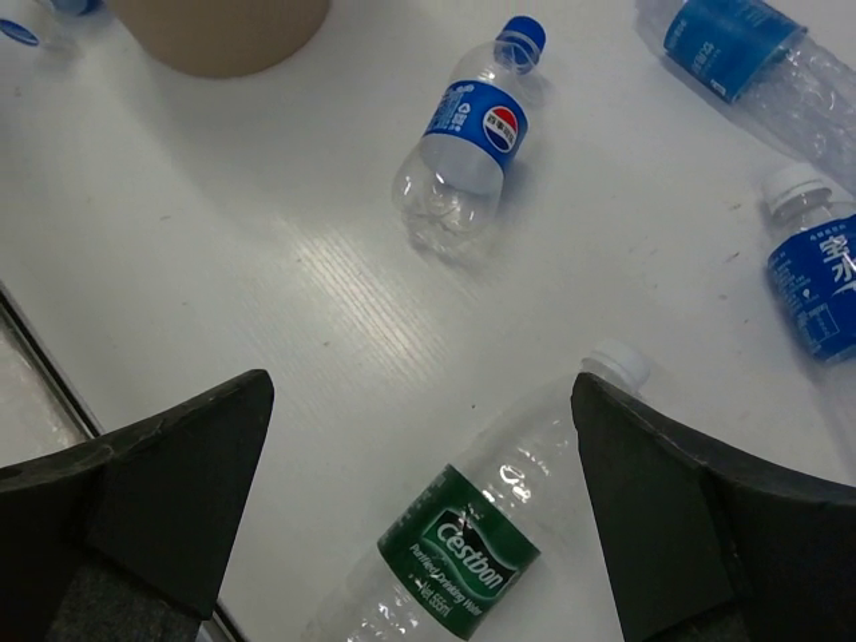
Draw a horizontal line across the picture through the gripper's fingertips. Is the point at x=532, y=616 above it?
No.
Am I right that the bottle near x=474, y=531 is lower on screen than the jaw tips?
Yes.
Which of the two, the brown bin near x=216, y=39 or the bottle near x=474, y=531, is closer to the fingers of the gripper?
The bottle.
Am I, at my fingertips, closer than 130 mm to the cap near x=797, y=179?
No.
